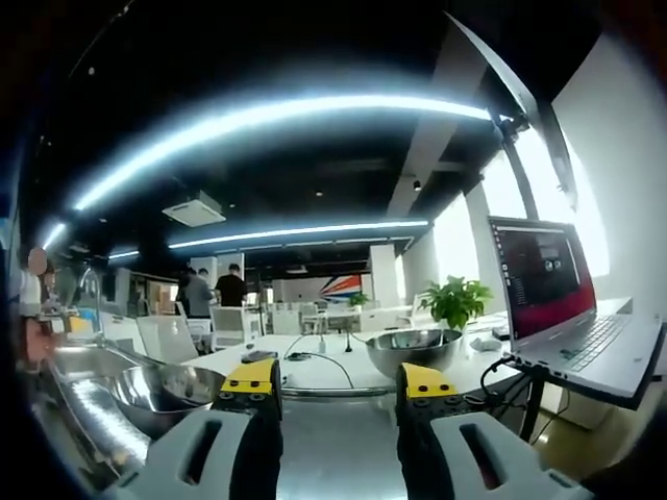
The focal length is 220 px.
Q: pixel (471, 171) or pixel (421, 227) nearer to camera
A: The closer one is pixel (471, 171).
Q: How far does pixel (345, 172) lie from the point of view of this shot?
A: Depth: 10.7 ft.
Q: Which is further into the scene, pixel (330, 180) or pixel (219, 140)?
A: Pixel (330, 180) sits farther back.
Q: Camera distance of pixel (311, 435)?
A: 0.8 ft, roughly.
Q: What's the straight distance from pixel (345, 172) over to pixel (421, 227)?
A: Approximately 9.9 ft.
